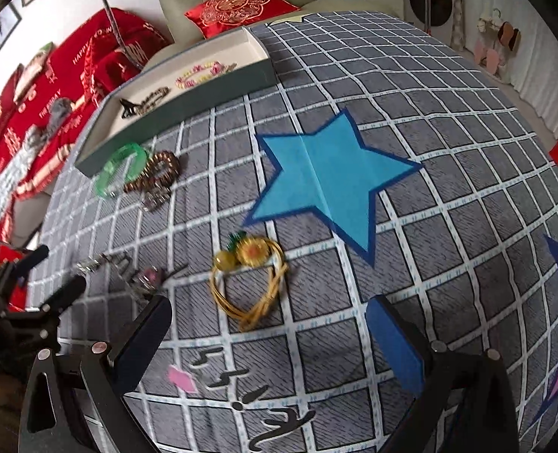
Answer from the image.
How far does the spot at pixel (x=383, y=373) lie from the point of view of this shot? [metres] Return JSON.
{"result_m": 0.096}

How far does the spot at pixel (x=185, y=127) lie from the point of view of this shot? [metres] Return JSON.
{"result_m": 0.224}

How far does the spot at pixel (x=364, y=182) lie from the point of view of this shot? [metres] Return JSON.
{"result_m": 0.149}

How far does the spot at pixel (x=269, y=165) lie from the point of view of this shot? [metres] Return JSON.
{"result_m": 0.173}

